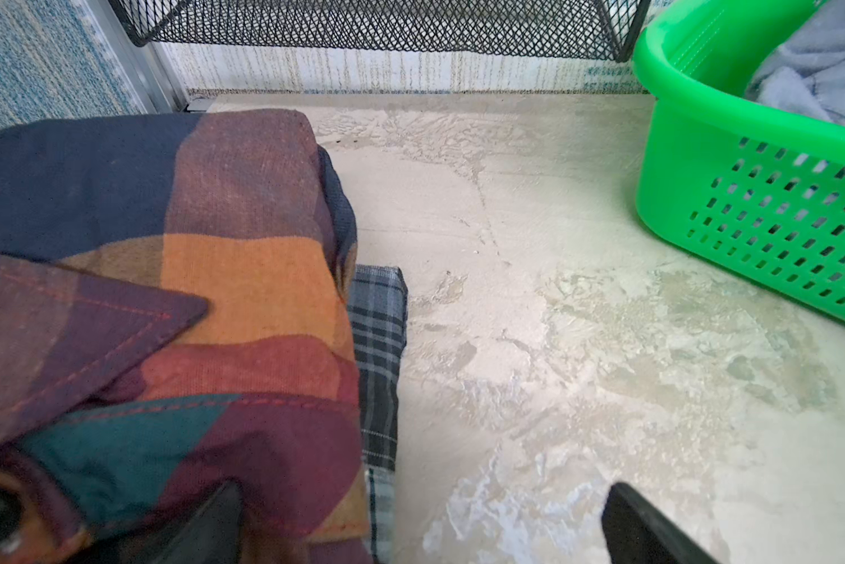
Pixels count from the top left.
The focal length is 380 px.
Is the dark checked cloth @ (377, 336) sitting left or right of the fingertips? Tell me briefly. Left.
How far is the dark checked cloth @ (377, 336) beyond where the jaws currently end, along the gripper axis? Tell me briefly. Around 3.3 inches forward.
